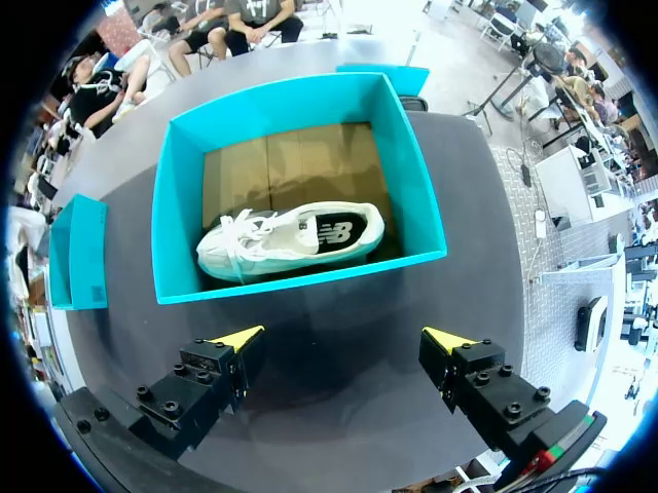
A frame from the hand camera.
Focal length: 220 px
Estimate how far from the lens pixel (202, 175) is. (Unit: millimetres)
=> 347 mm
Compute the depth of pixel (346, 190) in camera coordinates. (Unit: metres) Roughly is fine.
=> 0.37 m
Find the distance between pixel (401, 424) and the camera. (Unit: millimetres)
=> 337 mm
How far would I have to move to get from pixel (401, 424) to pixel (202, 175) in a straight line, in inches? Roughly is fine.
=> 26 in
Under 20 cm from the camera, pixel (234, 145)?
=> no
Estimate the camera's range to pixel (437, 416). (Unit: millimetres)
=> 343 mm
